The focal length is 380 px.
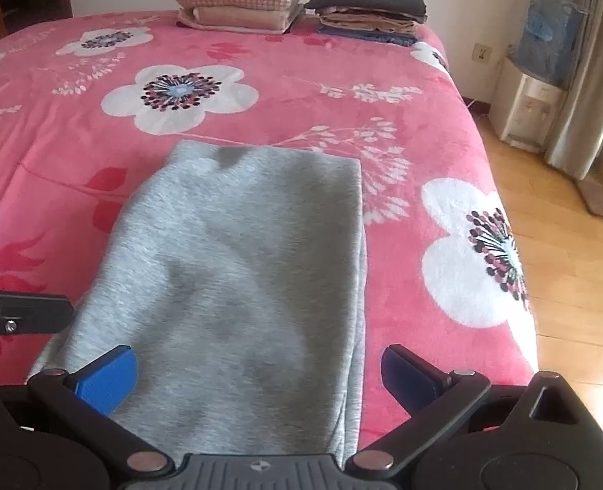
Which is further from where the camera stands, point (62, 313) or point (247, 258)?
point (247, 258)

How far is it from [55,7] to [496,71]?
2480mm

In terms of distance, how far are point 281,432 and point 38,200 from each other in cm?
36.2

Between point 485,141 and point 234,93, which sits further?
point 485,141

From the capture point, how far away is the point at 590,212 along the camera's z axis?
4.303ft

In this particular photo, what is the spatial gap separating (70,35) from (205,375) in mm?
1069

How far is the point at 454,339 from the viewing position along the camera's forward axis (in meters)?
0.295

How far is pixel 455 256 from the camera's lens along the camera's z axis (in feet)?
1.163

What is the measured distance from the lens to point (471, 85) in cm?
167.3

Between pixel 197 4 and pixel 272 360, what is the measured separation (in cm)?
85.6

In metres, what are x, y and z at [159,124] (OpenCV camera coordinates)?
(-0.190, -0.166, 0.483)

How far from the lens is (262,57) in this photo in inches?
26.60

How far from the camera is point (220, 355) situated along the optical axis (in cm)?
24.3

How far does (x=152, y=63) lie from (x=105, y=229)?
451 mm

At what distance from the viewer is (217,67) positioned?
2.064 ft

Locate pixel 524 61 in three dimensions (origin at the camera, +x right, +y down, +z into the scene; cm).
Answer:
(100.9, -80.8, 136.8)

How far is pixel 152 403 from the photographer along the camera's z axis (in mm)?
217

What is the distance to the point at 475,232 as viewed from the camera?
1.247 ft

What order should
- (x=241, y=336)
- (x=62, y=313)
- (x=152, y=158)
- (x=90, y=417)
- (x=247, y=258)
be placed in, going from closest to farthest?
(x=90, y=417) → (x=62, y=313) → (x=241, y=336) → (x=247, y=258) → (x=152, y=158)

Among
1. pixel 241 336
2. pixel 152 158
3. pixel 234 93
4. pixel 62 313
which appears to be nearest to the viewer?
pixel 62 313

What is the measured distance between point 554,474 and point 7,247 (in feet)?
1.437

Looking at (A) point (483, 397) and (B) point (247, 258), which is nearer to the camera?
(A) point (483, 397)

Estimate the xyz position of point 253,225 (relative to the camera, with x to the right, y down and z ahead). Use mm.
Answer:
(-42, -18, 338)
